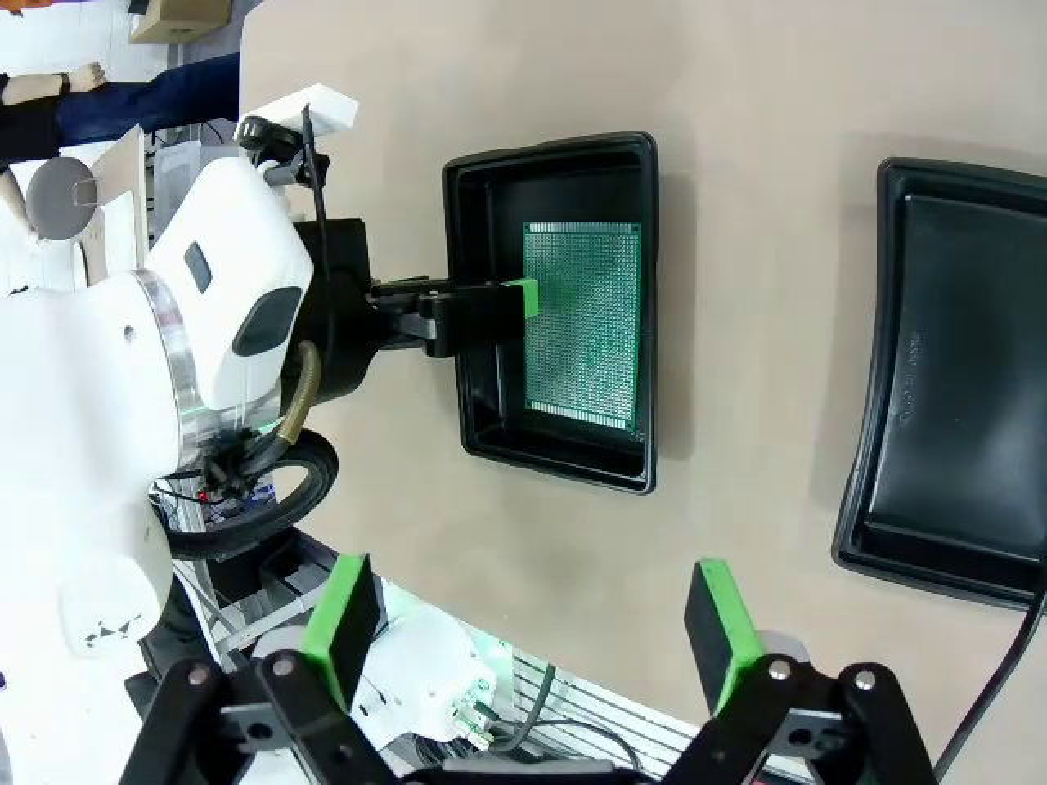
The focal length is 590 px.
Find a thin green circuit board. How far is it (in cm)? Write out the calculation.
Location: (583, 336)
Opposite edges: (582, 223), (582, 421)
Apparent span = 421 - 223 = 198 px
Physical span: about 11.9 cm
Distance from the camera = focal length * physical span / apparent span = 590 * 11.9 / 198 = 35.5 cm
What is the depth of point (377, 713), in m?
0.602
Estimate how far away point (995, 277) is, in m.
0.198
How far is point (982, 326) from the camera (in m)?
0.208
